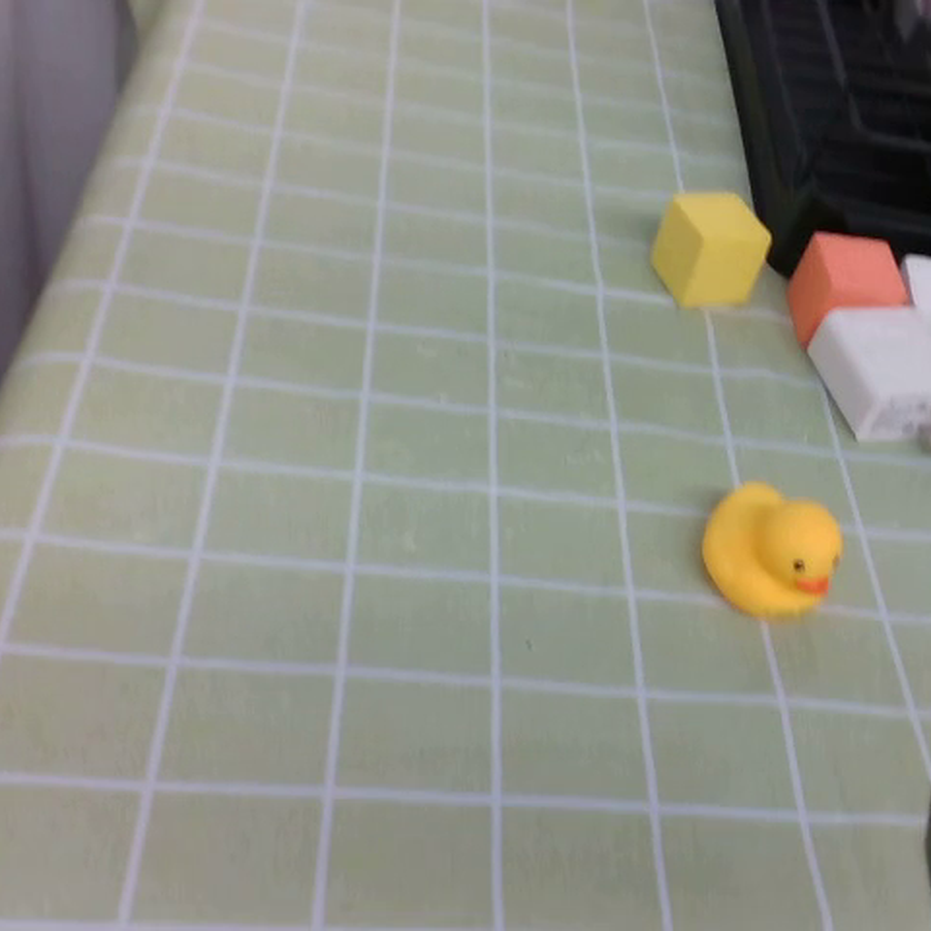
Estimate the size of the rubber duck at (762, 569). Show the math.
Actual size ≈ 4.1 cm
Edge pixels: (748, 612), (788, 499)
Size in pixels = √((788 − 748)² + (612 − 499)²) = 120 px
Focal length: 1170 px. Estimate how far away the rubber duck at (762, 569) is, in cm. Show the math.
Distance = focal length × actual size / size in pixels = 1170 × 4.1 / 120 = 40.0 cm
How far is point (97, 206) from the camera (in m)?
0.456
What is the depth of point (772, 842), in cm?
35.1
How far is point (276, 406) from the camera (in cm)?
41.2
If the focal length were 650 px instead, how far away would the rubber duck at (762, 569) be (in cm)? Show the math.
Distance = focal length × actual size / size in pixels = 650 × 4.1 / 120 = 22.2 cm
